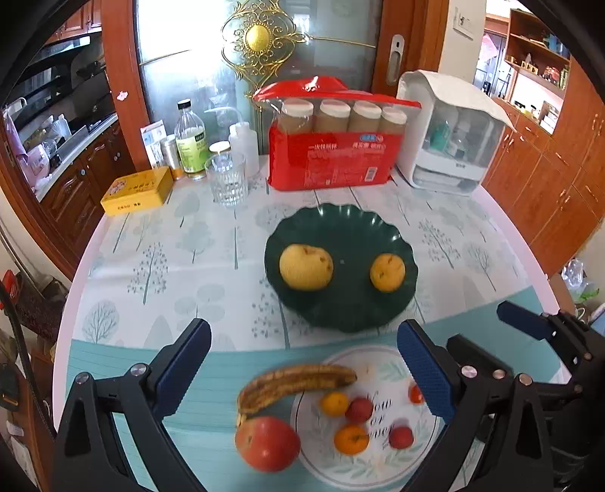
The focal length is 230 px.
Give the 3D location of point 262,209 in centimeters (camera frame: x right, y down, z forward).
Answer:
(-7.4, -9.2, 44.6)

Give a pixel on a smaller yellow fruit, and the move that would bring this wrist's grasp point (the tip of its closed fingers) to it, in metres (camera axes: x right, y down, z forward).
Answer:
[388, 273], offset (0.121, -0.012, 0.176)

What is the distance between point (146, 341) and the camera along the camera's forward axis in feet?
0.887

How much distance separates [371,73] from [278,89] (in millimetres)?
335

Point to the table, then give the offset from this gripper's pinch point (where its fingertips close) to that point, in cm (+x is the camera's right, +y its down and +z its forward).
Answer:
[212, 242], offset (-15.6, -5.9, 25.8)

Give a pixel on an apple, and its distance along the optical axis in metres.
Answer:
[267,444], 0.165 metres

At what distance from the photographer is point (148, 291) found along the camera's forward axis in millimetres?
321

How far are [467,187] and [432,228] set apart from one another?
0.239 m

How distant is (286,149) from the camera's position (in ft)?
1.262

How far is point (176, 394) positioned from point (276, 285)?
243 millimetres

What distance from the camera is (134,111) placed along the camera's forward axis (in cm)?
39.6

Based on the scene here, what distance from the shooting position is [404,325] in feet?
0.333

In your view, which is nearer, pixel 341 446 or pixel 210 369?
pixel 341 446

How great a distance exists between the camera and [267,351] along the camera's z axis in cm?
28.2

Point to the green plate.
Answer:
(340, 314)

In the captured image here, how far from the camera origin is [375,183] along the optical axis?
0.510 m

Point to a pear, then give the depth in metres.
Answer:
[305, 267], 0.295 metres

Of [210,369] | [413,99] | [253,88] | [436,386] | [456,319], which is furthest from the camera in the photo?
[253,88]

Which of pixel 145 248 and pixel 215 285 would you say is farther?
pixel 145 248

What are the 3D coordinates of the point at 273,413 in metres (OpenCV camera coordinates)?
(-0.033, 0.188, 0.232)

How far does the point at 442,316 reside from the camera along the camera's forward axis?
0.316m

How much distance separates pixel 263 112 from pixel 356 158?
11.52 inches

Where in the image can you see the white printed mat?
(378, 466)
